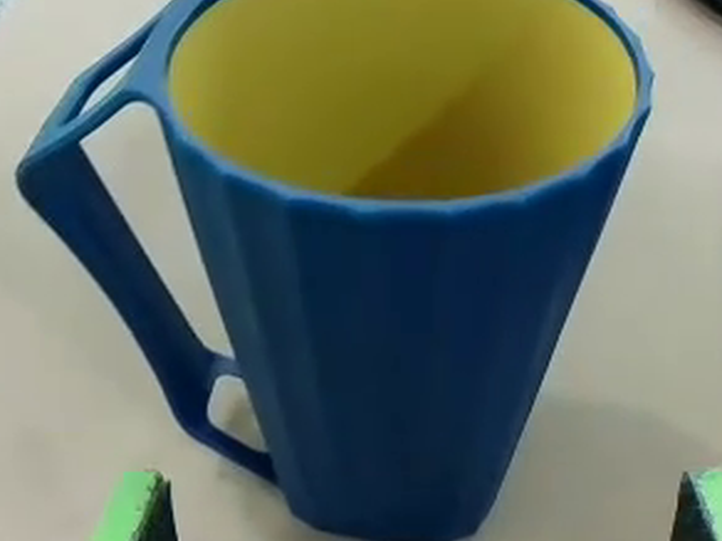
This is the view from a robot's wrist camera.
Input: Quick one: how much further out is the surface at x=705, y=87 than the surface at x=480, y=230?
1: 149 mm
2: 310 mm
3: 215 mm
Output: 3
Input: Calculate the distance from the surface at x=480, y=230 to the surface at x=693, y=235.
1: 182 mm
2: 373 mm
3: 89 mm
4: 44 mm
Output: 1
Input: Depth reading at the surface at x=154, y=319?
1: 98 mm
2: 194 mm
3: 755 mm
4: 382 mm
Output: 2
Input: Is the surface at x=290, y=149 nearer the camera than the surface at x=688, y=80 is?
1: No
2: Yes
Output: 2
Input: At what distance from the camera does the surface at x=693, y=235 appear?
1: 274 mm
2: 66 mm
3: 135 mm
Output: 1
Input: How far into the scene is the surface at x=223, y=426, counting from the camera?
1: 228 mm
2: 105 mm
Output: 1
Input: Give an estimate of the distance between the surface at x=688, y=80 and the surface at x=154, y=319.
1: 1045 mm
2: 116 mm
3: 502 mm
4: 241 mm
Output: 4
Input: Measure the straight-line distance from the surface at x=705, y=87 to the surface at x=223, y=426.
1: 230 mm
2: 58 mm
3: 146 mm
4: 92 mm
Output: 1
